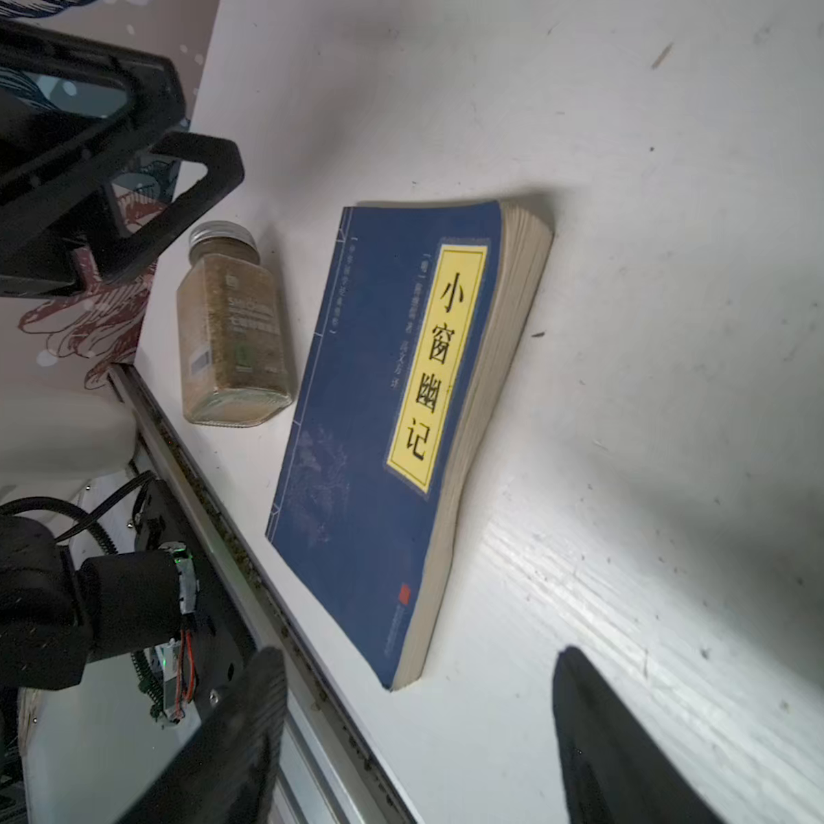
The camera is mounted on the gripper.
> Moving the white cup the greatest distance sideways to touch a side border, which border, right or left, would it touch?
Right
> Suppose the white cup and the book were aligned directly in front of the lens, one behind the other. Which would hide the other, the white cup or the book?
The book
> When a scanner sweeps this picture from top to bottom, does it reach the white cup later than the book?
Yes
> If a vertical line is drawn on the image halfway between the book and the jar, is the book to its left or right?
Right
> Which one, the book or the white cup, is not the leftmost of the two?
The book
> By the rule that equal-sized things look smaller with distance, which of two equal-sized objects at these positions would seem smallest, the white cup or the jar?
The white cup
